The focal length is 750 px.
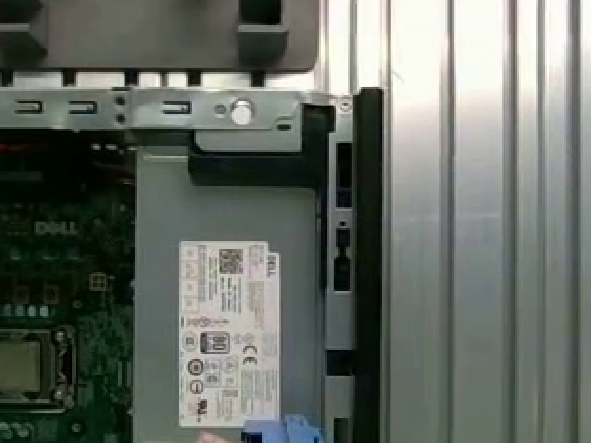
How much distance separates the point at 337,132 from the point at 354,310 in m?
0.07

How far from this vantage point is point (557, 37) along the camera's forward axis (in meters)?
0.49

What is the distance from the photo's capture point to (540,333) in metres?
0.48

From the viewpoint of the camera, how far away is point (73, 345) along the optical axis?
44.1cm

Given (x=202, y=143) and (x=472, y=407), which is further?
(x=472, y=407)

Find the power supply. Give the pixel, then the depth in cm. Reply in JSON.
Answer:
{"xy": [227, 333], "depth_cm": 31.0}

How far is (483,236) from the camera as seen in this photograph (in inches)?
18.88

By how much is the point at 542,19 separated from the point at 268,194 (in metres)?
0.27

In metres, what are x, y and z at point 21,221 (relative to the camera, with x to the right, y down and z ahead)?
(-0.166, 0.000, 0.448)

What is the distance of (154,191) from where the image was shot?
31.4 cm

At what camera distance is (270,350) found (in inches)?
12.20

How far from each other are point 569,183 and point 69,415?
34.1 centimetres

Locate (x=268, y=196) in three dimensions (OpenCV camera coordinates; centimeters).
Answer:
(-1.1, -1.0, 31.5)

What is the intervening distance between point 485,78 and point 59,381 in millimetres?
323

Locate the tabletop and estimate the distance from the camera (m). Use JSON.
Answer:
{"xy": [519, 204], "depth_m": 0.482}

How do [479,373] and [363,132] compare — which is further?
[479,373]

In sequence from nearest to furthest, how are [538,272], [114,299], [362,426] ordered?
[362,426] < [114,299] < [538,272]

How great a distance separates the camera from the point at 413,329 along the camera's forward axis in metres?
0.47

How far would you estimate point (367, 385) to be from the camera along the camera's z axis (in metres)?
0.30
